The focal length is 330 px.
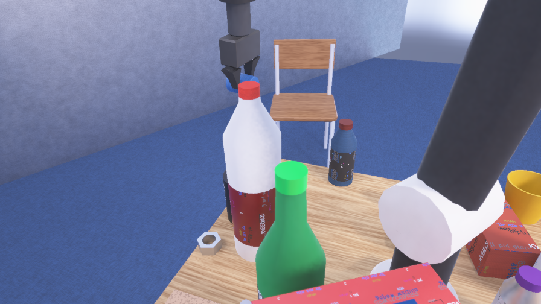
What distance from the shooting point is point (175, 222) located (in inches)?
78.38

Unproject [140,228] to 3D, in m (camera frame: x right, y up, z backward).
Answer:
(-0.761, -0.452, -1.951)

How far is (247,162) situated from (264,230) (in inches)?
5.43

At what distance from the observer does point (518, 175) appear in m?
0.669

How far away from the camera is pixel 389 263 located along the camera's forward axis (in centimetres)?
53.3

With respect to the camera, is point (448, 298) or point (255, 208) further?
point (255, 208)

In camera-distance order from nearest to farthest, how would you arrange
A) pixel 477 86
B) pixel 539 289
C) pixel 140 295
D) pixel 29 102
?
pixel 477 86
pixel 539 289
pixel 140 295
pixel 29 102

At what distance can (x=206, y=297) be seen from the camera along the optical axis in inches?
20.85

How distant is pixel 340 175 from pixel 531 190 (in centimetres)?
37.6

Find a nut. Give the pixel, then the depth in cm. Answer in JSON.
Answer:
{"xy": [209, 247], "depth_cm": 59.1}

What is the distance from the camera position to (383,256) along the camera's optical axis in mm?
590

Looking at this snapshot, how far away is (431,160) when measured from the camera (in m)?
0.356

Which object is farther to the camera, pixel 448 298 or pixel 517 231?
pixel 517 231

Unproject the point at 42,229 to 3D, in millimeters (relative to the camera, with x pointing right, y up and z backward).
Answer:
(-1351, -460, -1969)

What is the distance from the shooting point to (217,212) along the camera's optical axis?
205.4cm

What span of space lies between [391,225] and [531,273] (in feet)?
0.618

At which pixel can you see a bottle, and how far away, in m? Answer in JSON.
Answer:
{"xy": [251, 169], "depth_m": 0.481}

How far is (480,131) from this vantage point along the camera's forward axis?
0.988ft

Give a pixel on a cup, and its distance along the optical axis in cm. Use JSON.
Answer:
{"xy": [522, 199], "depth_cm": 61.9}

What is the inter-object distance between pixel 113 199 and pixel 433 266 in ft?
7.138
